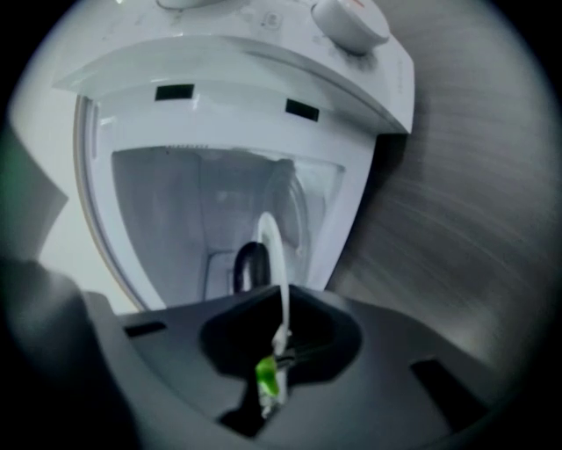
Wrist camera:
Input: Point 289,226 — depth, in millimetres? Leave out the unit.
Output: 214
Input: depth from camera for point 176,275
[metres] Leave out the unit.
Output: 0.190
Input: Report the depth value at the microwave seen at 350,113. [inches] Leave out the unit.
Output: 2.9
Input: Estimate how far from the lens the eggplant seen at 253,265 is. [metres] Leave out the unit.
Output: 0.135
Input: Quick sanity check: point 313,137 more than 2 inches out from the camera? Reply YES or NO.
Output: YES
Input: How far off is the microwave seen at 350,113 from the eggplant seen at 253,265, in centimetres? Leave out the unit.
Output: 16.1
